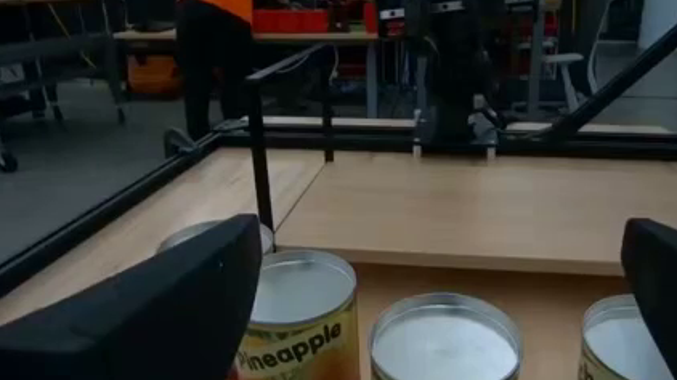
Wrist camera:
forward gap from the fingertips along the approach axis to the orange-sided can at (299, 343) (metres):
0.10
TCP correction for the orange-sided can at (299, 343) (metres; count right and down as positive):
[-0.06, +0.11]
